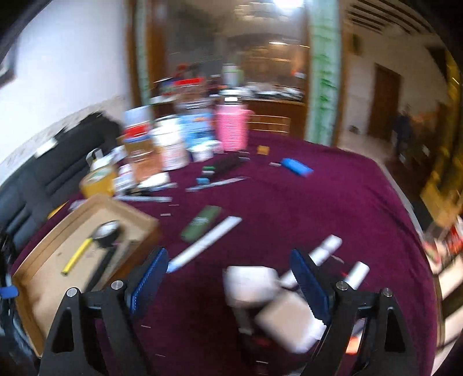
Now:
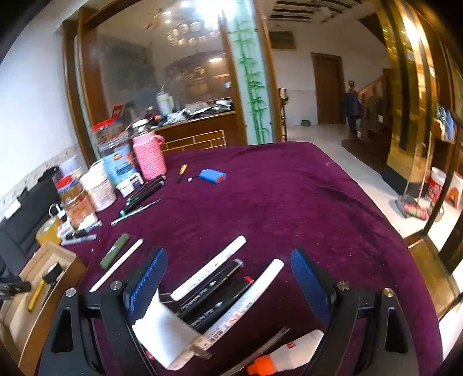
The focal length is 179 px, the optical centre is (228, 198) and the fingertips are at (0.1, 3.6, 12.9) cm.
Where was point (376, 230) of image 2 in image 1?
[420, 261]
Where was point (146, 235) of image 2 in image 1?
[239, 213]
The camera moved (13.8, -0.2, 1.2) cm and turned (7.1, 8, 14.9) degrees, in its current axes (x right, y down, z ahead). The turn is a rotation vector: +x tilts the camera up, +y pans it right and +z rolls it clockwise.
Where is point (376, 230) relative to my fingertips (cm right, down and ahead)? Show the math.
In image 1: (420, 261)
Lens distortion: too large to triangulate
Depth: about 20.0 cm
Right of the camera: about 22.6 cm
Down from the camera: about 4.8 cm
Offset = (right, down, depth) - fingertips = (22.6, 4.8, 20.0) - (0.1, 3.6, 12.9) = (22.5, 1.2, 7.1) cm
If I closed now, would that point be between the fingertips? no
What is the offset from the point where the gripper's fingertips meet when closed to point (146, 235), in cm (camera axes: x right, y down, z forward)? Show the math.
In image 1: (239, 213)
Lens distortion: too large to triangulate
Depth: about 30.0 cm
Right of the camera: about -15.1 cm
Down from the camera: about 6.7 cm
Offset = (right, down, depth) - fingertips = (-15.1, 6.7, 30.0) - (0.1, 3.6, 12.9) = (-15.2, 3.1, 17.1) cm
If I closed now, would that point be between the fingertips? no
